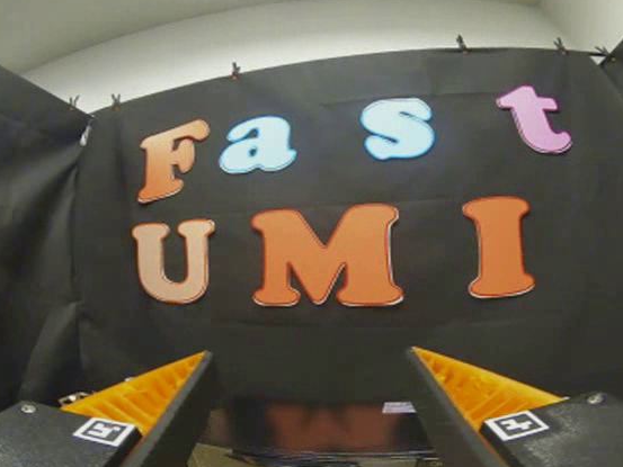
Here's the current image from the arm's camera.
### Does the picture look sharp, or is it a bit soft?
It looks a bit soft and low in resolution, though the big shapes are still easy to make out.

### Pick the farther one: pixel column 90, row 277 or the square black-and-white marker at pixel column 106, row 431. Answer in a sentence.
Of pixel column 90, row 277 and the square black-and-white marker at pixel column 106, row 431, the one with the larger depth is pixel column 90, row 277.

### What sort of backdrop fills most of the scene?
A black cloth hung up with clips, with a pale wall showing above it.

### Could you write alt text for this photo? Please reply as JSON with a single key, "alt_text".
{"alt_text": "Wide-angle view past two orange-and-black gripper fingers toward colourful cut-out letters spelling 'Fast UMI' on a black cloth backdrop."}

